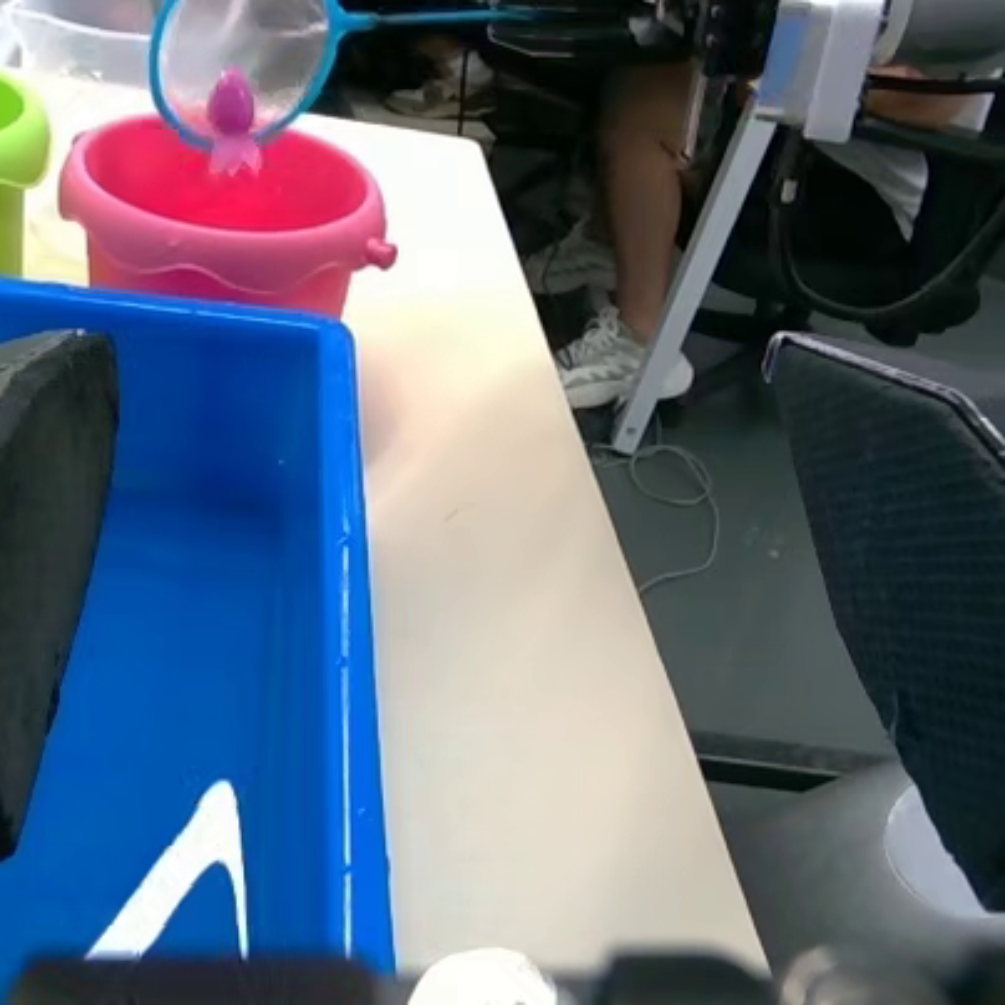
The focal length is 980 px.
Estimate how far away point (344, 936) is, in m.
0.165
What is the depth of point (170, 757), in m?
0.247
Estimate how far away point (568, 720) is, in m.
0.298
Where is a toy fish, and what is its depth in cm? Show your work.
Location: (232, 108)
Edge pixels: (230, 70), (235, 172)
Apparent size = sqrt((235 - 230)^2 + (172 - 70)^2) = 102 px
Actual size ≈ 3.7 cm
Distance = focal length * actual size / apparent size = 980 * 3.7 / 102 = 35.5 cm
